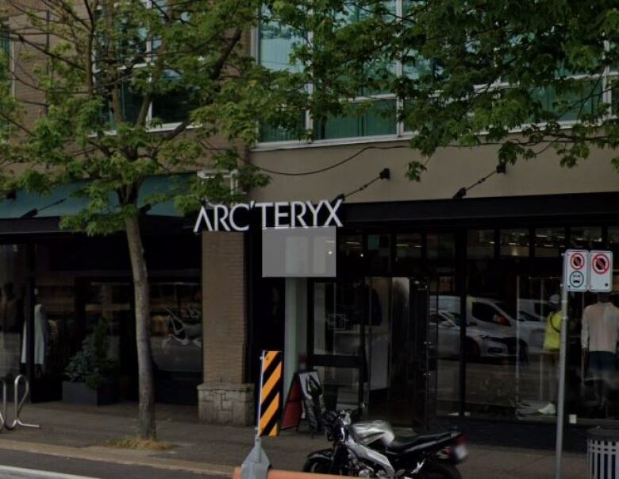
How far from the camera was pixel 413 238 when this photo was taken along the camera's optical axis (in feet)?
46.3

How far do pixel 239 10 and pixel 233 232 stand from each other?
3.70 m

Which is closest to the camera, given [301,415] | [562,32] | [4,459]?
[562,32]

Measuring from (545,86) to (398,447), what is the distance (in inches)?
159

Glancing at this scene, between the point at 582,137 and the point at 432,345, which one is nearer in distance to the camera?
the point at 582,137

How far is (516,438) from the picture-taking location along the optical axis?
1294 centimetres

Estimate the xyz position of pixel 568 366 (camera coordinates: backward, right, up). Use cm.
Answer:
(-1294, 357, -175)

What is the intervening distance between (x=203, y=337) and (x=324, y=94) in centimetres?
534

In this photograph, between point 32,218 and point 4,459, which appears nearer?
point 4,459

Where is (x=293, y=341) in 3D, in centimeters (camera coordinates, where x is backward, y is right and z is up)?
(-1508, -26, -163)

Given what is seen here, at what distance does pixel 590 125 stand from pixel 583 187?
56.1 inches

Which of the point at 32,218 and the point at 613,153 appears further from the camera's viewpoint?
the point at 32,218

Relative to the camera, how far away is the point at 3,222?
15.9 metres

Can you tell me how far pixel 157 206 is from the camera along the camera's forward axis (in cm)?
1602

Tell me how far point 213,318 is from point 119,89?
3.97 metres

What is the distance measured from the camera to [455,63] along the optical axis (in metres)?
10.8

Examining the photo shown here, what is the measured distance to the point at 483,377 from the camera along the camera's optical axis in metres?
13.5

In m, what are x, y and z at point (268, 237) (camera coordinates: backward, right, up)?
(-14.91, -0.65, 0.04)

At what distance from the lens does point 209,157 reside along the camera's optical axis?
14.9 metres

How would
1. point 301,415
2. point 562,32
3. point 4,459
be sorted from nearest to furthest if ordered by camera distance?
1. point 562,32
2. point 4,459
3. point 301,415

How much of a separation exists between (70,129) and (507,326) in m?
6.63

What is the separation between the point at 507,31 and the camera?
10.3 metres

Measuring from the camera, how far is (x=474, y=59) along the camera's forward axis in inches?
427
